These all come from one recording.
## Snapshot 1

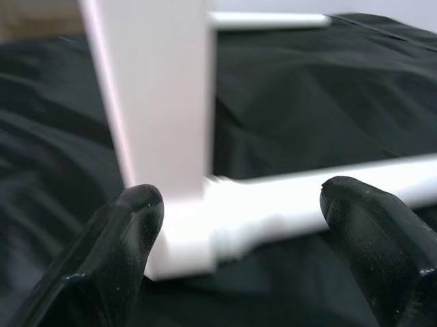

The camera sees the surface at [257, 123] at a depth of 26.1 cm.
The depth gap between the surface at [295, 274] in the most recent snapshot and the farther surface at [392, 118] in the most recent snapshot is 13.7 cm.
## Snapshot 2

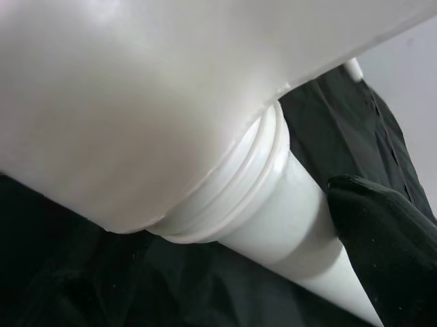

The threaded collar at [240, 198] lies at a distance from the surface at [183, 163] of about 1.4 cm.
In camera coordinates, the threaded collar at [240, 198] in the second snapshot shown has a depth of 5.9 cm.
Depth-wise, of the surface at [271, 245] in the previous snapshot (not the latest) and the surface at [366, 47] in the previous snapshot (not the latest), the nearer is the surface at [271, 245] in the previous snapshot (not the latest).
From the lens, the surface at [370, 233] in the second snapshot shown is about 6.9 cm away.
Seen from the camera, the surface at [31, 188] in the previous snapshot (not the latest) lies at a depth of 18.7 cm.
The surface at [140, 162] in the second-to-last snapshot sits 11.0 cm from the camera.
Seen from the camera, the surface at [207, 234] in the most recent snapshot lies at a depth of 6.1 cm.
